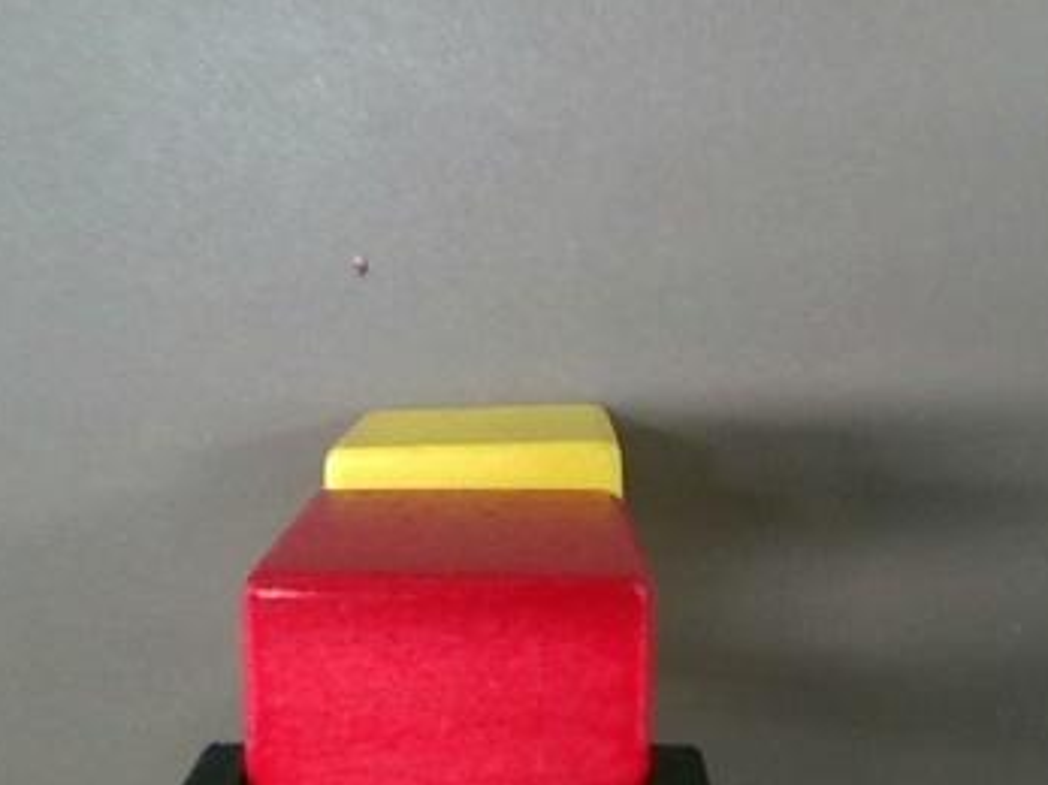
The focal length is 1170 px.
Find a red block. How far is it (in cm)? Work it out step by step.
Location: (448, 641)
Endpoints: (246, 718), (647, 718)
Span in pixels = 647 - 246 = 401 px
Physical span ≈ 4.7 cm
Depth = focal length · physical span / span in pixels = 1170 · 4.7 / 401 = 13.7 cm
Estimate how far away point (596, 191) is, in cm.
22.5
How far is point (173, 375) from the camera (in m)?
0.23
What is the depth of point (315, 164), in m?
0.23
